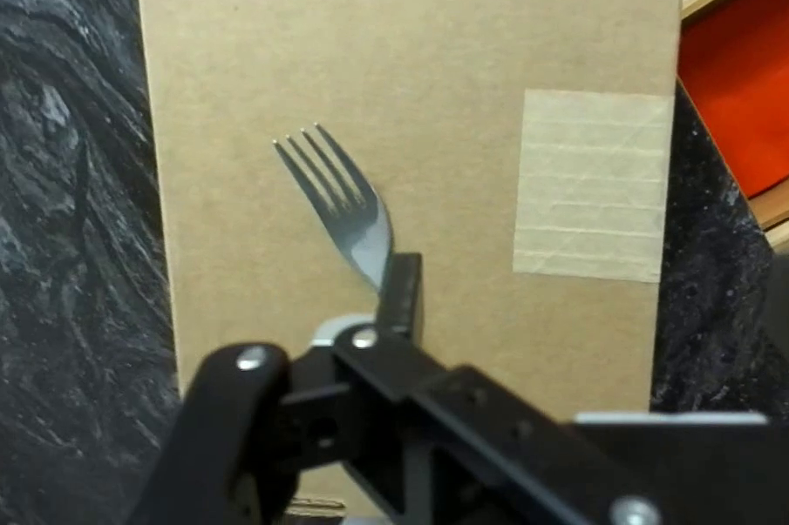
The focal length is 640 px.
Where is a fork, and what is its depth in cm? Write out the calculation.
Location: (362, 232)
Opposite edges: (321, 220), (373, 188)
Size in the image = sqrt((373 - 321)**2 + (220 - 188)**2) = 61 px
Physical size ~ 2.6 cm
Distance from the camera = focal length * physical size / size in the image = 640 * 2.6 / 61 = 27.3 cm
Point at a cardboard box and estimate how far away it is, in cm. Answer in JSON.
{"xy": [440, 30], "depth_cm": 24.5}
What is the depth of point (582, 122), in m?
0.25
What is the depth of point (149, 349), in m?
0.38
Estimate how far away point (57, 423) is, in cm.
40.1
